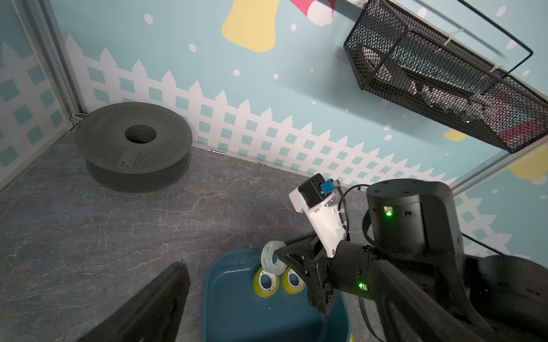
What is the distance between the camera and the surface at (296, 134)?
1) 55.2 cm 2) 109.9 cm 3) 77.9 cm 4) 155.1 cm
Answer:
1) 55.2 cm
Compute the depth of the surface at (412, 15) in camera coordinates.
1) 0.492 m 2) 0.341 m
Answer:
2) 0.341 m
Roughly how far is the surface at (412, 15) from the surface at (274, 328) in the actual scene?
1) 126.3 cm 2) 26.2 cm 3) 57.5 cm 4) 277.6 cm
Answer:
3) 57.5 cm
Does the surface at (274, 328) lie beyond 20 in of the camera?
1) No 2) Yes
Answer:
1) No
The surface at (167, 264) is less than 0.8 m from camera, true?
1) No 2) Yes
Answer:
2) Yes
